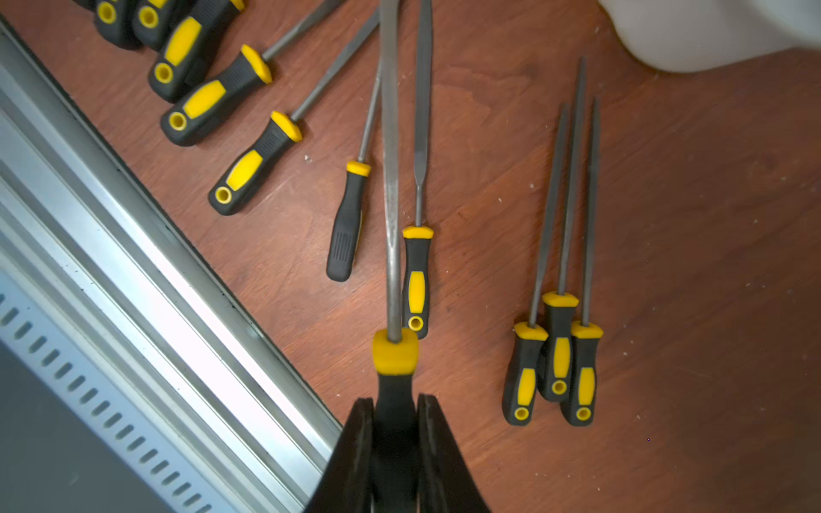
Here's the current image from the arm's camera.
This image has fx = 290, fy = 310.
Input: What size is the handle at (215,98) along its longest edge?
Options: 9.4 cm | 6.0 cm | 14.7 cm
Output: 6.0 cm
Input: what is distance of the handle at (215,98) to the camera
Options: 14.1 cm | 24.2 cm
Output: 14.1 cm
